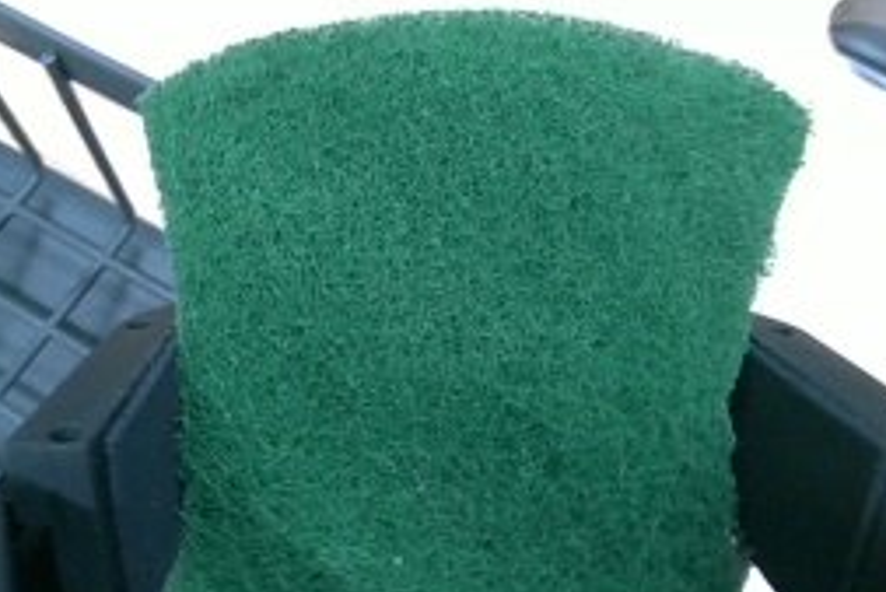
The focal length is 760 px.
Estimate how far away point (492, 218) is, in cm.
8.2
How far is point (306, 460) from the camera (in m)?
0.08
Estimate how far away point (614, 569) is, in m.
0.08
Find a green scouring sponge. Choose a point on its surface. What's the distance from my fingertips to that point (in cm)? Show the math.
Where the fingertips would meet: at (447, 387), depth ≈ 11.2 cm
Green scouring sponge: at (474, 187), depth ≈ 8.2 cm
Ahead = object depth − fingertip depth = 8.2 − 11.2 = -3.0 cm
Right of the fingertips ≈ 0.1 cm
Down from the fingertips ≈ -2.4 cm
Straight-line distance = √(ahead² + right² + down²) = √((-3.0)² + 0.1² + (-2.4)²) = 3.8 cm
